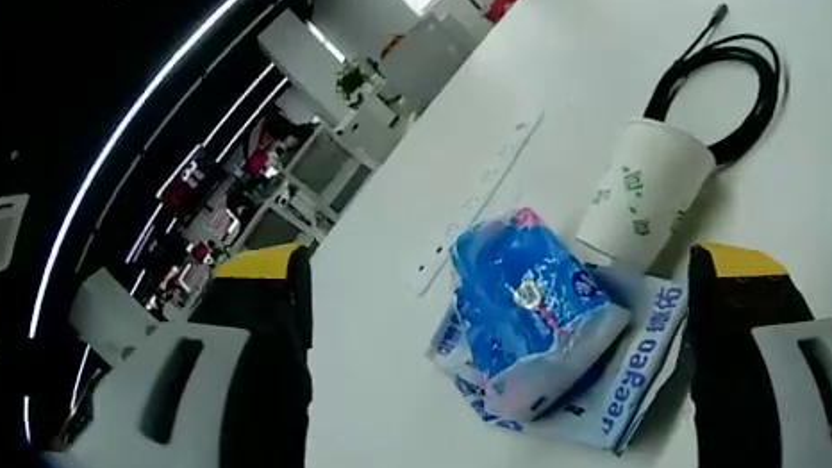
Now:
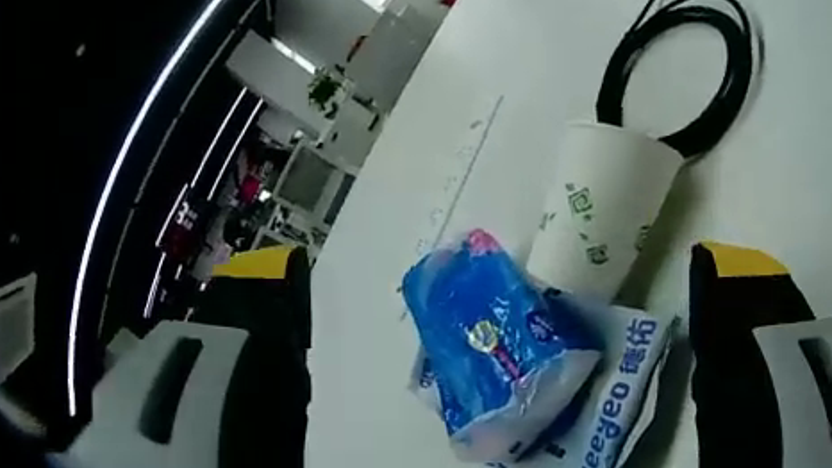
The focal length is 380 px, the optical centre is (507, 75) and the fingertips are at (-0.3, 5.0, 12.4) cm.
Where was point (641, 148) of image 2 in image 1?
[687, 145]
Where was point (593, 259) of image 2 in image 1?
[637, 231]
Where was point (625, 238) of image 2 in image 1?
[665, 218]
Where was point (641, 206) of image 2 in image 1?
[681, 193]
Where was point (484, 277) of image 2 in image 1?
[531, 246]
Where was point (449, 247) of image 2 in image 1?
[500, 219]
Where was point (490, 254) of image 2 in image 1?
[537, 228]
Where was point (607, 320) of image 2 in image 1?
[638, 289]
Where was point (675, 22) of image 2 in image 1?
[718, 58]
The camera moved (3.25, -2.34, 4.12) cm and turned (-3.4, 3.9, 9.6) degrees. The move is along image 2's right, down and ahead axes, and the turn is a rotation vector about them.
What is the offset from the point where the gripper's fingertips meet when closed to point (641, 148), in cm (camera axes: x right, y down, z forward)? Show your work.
Match in image 1: (687, 145)
Lens distortion: large, but it mostly cancels out here
Corrected for the turn = (687, 145) rotated by (3.4, -3.9, -9.6) degrees = (662, 93)
Parallax in y = 93 - 148 = -55 px
Pixels from centre = 93 - 75 = 18 px
Depth = (focal length × move down - pixels from centre × move ahead) / parallax = (380 × (-2.34) - 18 × 4.12) / (-55) = (-889.2 - 74.16) / (-55) = -963.36 / (-55) = 17.5 cm
Right of the camera ≈ 6.6 cm
Down from the camera ≈ 3.6 cm
From the fingertips = (right, down, depth) - fingertips = (6.6, 3.6, 17.5) - (-0.3, 5.0, 12.4) = (6.9, -1.4, 5.1) cm
Between the fingers? no
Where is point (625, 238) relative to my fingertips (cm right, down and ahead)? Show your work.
Match in image 1: (665, 218)
Lens distortion: large, but it mostly cancels out here
Corrected for the turn = (665, 218) rotated by (3.4, -3.9, -9.6) degrees = (652, 165)
Parallax in y = 165 - 238 = -73 px
Pixels from centre = 165 - 75 = 90 px
Depth = (focal length × move down - pixels from centre × move ahead) / parallax = (380 × (-2.34) - 90 × 4.12) / (-73) = (-889.2 - 370.8) / (-73) = -1260 / (-73) = 17.3 cm
Right of the camera ≈ 6.0 cm
Down from the camera ≈ 8.2 cm
From the fingertips = (right, down, depth) - fingertips = (6.0, 8.2, 17.3) - (-0.3, 5.0, 12.4) = (6.3, 3.2, 4.9) cm
Between the fingers? no
